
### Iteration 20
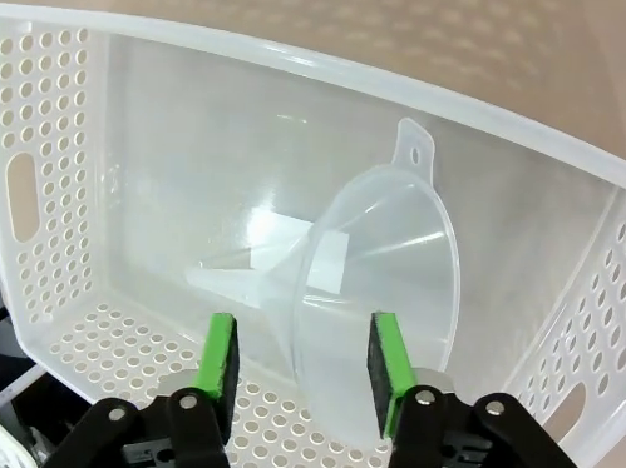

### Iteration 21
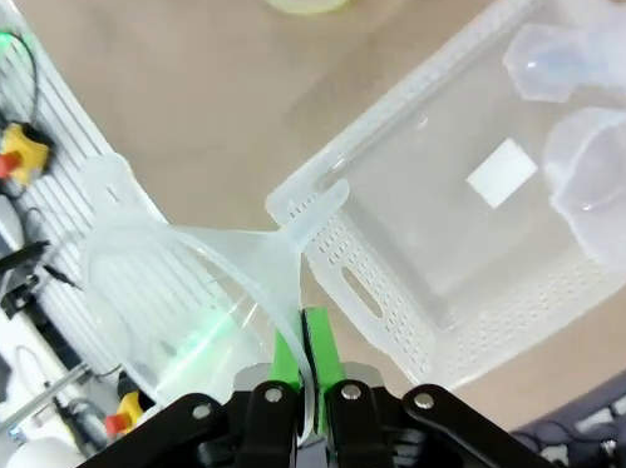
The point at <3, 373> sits 0.915 meters from the camera.
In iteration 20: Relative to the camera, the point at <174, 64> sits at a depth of 0.208 meters.
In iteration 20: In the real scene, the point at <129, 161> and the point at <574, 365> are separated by 0.246 meters, point to point.
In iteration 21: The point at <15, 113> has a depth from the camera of 0.693 meters.
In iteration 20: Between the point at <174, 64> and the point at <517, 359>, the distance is 0.225 meters.
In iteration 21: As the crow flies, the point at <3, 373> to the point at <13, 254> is 0.518 meters.
